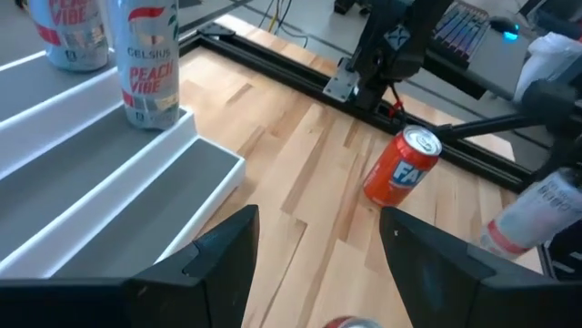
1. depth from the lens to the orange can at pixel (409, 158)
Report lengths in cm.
About 37.5 centimetres from the camera.
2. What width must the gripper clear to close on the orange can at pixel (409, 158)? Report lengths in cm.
The orange can at pixel (409, 158): about 6.3 centimetres.
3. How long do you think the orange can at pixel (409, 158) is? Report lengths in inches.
Maybe 5.0 inches.
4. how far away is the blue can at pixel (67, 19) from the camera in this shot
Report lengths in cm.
27.2 centimetres.
